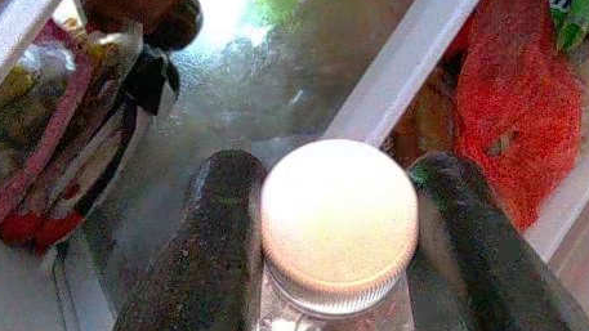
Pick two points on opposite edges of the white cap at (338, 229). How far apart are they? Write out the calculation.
Physical size ~ 2.9 cm
Edge pixels: (338, 139), (338, 313)
Size in the image = 313 - 139 = 174 px
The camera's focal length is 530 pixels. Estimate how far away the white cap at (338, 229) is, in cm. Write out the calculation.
Depth = focal length * physical size / size in the image = 530 * 2.9 / 174 = 8.8 cm
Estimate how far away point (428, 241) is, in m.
0.082
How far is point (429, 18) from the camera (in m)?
0.275
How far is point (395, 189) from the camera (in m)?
0.088
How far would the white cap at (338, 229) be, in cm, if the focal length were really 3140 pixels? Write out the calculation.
Depth = focal length * physical size / size in the image = 3140 * 2.9 / 174 = 52.3 cm
